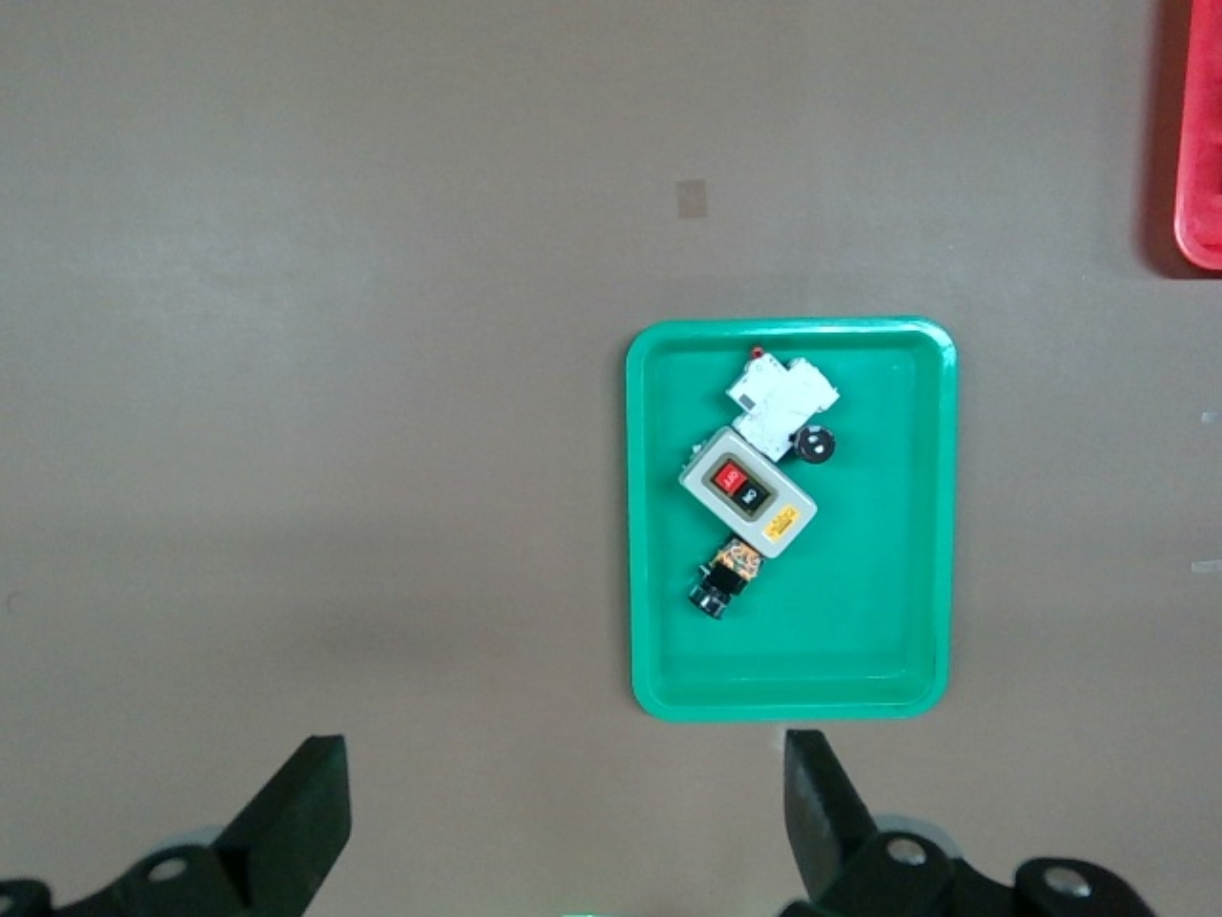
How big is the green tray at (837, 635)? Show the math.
Physical size ≈ 32.7 cm
Opposite edges: (790, 319), (795, 716)
Size in pixels = √((795 - 790)² + (716 - 319)²) = 397 px
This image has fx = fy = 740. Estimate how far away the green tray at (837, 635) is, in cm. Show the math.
Depth = focal length · physical size / size in pixels = 740 · 32.7 / 397 = 61.0 cm
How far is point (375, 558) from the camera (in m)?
0.630
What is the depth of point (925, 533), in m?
0.609
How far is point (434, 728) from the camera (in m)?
0.648
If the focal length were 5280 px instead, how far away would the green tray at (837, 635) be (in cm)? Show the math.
Depth = focal length · physical size / size in pixels = 5280 · 32.7 / 397 = 434.9 cm
